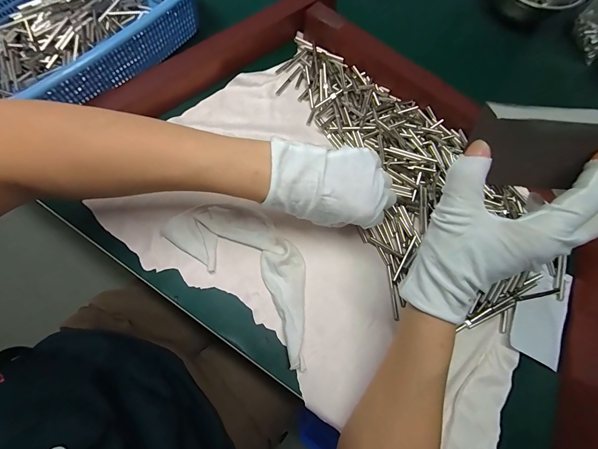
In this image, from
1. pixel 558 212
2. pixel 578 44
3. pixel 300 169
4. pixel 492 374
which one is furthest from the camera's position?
pixel 578 44

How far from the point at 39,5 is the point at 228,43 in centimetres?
24.4

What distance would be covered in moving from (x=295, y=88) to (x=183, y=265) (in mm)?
253

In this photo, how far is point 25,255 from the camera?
1.931 ft

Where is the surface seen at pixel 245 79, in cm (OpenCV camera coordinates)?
(-6.7, -18.2, 36.5)

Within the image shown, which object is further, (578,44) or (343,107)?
(578,44)

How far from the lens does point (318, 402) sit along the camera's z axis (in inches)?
10.46

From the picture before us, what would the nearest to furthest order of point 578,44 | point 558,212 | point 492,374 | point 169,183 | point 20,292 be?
point 558,212
point 169,183
point 492,374
point 578,44
point 20,292

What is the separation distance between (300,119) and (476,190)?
0.230m

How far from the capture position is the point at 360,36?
1.173 ft

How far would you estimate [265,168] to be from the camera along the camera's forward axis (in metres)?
0.226

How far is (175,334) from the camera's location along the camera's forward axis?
447mm

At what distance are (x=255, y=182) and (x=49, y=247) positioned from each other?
0.626 meters

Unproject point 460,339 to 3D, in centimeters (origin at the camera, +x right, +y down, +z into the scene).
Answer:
(15.8, 11.3, 28.5)

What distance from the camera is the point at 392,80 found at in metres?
0.359

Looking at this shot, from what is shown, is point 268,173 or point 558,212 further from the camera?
point 268,173

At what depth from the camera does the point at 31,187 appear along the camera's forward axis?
0.193 m

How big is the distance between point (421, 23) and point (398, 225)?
523 mm

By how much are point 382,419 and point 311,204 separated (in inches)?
6.91

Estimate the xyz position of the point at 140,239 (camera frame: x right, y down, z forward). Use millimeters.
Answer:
(-163, 16, 298)

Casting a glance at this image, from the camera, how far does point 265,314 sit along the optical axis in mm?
285

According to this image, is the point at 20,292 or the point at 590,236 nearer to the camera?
the point at 590,236

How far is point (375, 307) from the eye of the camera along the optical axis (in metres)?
0.294
